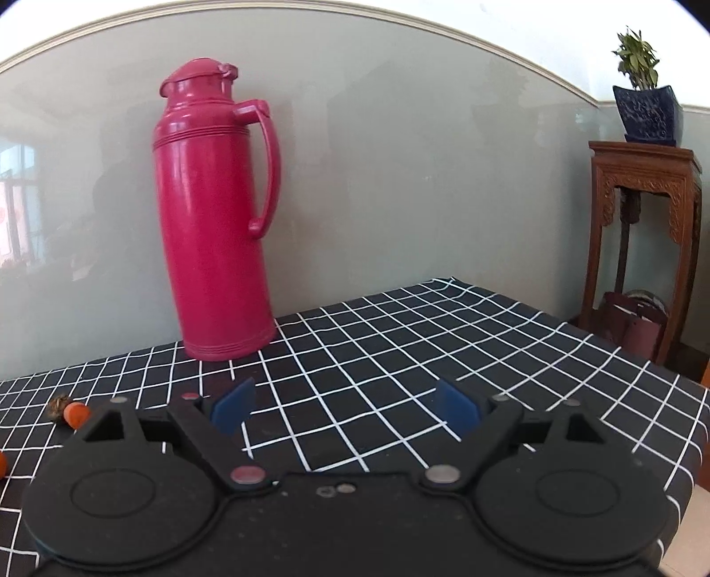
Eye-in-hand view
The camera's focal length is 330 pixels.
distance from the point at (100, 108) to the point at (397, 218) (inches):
21.8
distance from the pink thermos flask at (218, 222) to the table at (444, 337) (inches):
12.3
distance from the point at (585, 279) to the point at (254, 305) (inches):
43.6
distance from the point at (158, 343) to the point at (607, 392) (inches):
23.8
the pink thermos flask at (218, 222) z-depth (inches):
14.0
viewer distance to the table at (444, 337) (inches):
16.2
